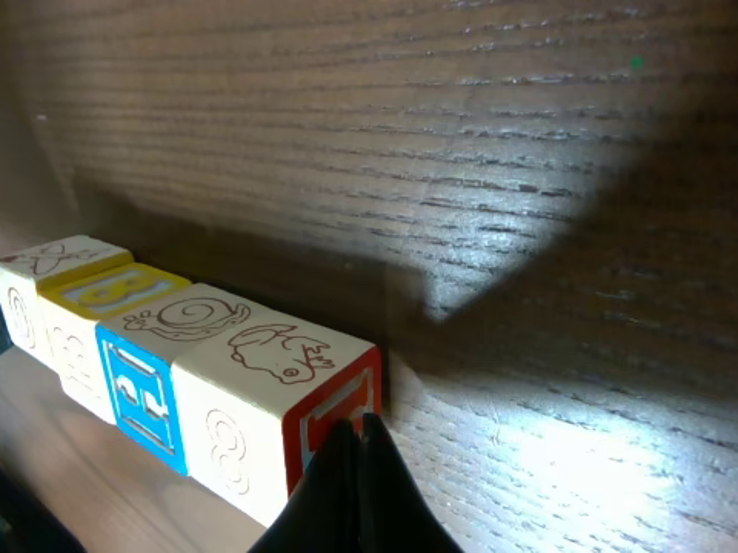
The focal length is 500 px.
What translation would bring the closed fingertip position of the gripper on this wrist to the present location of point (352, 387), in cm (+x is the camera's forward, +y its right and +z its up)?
(0.2, 0.2, 1.3)

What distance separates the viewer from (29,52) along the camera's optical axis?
0.448ft

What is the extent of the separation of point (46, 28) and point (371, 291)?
11.3cm

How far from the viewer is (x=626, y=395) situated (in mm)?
80

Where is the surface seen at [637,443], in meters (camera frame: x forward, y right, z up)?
(0.083, 0.043, -0.027)

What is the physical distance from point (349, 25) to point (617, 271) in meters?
0.056

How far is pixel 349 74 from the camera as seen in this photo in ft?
0.275

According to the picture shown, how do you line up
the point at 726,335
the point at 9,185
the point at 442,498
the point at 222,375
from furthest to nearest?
1. the point at 9,185
2. the point at 442,498
3. the point at 222,375
4. the point at 726,335

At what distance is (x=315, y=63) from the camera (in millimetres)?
87

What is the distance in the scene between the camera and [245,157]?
10.5 centimetres

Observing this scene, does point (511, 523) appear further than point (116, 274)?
No

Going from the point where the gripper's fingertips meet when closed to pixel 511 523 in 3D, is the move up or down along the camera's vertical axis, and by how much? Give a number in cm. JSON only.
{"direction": "down", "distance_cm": 1.7}

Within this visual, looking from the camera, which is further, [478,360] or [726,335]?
[478,360]

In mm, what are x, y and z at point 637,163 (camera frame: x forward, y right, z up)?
(67, 35, 15)

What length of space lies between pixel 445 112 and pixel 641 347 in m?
0.046

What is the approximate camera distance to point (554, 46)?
0.217 feet

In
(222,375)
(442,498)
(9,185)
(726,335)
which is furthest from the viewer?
(9,185)

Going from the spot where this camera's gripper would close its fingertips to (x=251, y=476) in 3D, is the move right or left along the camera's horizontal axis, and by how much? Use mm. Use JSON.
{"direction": "left", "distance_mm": 17}

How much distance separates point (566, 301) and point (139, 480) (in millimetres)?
225

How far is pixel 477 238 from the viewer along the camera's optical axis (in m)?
0.084

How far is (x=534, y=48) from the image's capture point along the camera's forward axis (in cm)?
6.7

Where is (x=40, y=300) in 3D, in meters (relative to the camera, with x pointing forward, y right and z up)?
(0.123, -0.084, -0.006)

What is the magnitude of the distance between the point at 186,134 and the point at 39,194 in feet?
0.303

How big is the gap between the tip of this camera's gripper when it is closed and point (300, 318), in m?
0.034

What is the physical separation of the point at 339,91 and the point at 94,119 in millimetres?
83

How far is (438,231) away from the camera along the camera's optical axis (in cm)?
8.7
